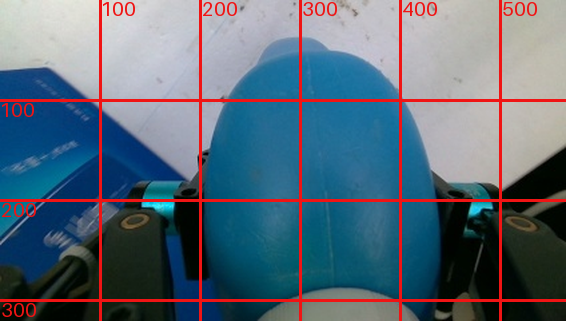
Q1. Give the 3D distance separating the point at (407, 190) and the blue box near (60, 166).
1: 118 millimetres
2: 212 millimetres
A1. 2

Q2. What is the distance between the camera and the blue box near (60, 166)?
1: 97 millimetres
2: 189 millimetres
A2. 2

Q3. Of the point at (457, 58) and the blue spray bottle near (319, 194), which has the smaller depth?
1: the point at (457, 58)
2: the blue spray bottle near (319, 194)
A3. 2

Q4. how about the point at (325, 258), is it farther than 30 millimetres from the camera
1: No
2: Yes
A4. 2

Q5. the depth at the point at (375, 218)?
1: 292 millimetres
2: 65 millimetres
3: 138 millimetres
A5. 2

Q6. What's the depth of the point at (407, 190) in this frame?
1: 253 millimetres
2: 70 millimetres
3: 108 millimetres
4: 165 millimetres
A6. 2

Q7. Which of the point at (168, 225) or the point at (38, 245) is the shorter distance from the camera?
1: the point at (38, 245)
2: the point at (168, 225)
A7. 2

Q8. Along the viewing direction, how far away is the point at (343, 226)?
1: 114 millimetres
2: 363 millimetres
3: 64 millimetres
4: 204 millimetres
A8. 3

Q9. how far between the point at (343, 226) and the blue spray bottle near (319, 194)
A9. 9 millimetres

